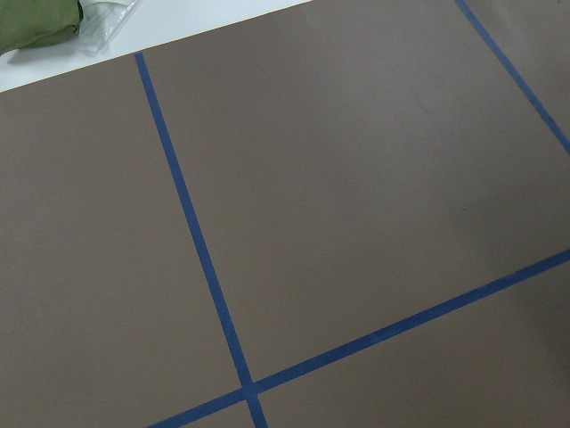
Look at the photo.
At what distance from the camera does the spot at pixel (x=481, y=152) appear? Give it in mm. Answer in JSON.
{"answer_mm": 442}
In this image, which is closer: the spot at pixel (x=318, y=411) or the spot at pixel (x=93, y=236)? Answer in JSON.
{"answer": "spot at pixel (x=318, y=411)"}
Depth estimate for the spot at pixel (x=474, y=256), please. Give it in mm. Answer in JSON.
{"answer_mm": 398}
What's the front-to-back distance from the spot at pixel (x=357, y=178) to the spot at pixel (x=358, y=17), relative to the camera? Give it in mm. Answer in JSON.
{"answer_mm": 83}
I'd like the distance from the camera to the spot at pixel (x=102, y=405). Give it in mm. Answer in JSON.
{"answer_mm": 350}
